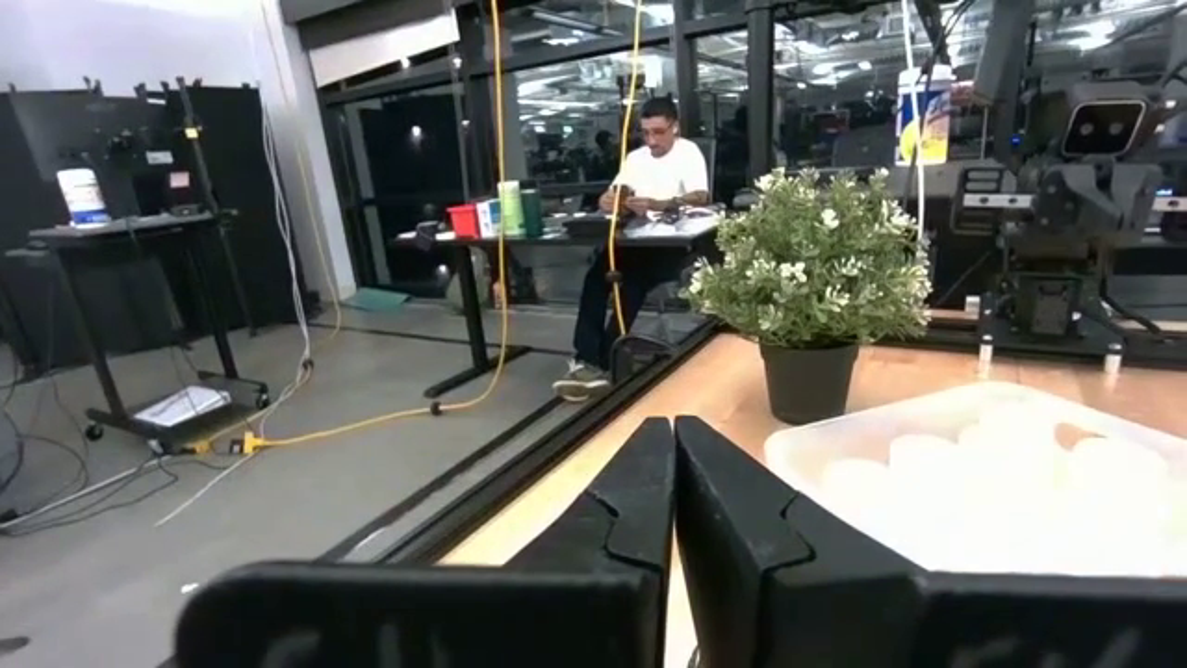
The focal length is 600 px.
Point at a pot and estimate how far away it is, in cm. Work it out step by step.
Position in the image: (809, 372)
Opposite edges: (767, 385), (849, 383)
Size in the image = √((849 - 767)² + (385 - 383)²) = 82 px
Physical size ≈ 6.8 cm
Distance from the camera = focal length × physical size / size in the image = 600 × 6.8 / 82 = 49.8 cm
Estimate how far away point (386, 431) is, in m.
2.52
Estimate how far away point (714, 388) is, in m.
0.63
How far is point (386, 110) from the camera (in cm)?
414.2
